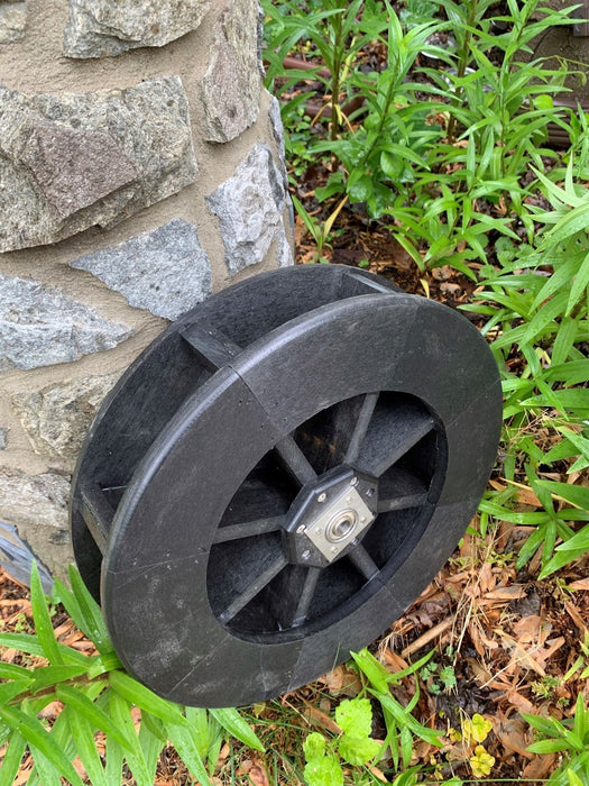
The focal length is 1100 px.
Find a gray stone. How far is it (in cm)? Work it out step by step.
Pixel: (156, 270)
Endpoints: (70, 264), (210, 272)
Size in the image = √((210 − 70)² + (272 − 264)²) = 140 px
Actual size ≈ 15.9 cm
Depth = focal length × actual size / size in the image = 1100 × 15.9 / 140 = 124.9 cm
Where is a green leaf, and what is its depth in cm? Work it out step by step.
Pixel: (43, 619)
Endpoints: (33, 563), (55, 664)
Size in the image = √((55 − 33)² + (664 − 563)²) = 103 px
Actual size ≈ 11.9 cm
Depth = focal length × actual size / size in the image = 1100 × 11.9 / 103 = 127.1 cm
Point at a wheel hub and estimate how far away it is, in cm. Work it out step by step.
Pixel: (331, 517)
Endpoints: (293, 561), (366, 475)
Size in the image = √((366 − 293)² + (561 − 475)²) = 113 px
Actual size ≈ 13.1 cm
Depth = focal length × actual size / size in the image = 1100 × 13.1 / 113 = 127.5 cm
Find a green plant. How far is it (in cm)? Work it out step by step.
Pixel: (395, 709)
Endpoints: (365, 649), (410, 765)
Size in the image = √((410 − 365)² + (765 − 649)²) = 124 px
Actual size ≈ 16.3 cm
Depth = focal length × actual size / size in the image = 1100 × 16.3 / 124 = 144.6 cm
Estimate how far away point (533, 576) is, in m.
1.606
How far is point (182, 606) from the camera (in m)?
1.202
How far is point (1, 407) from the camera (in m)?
1.291
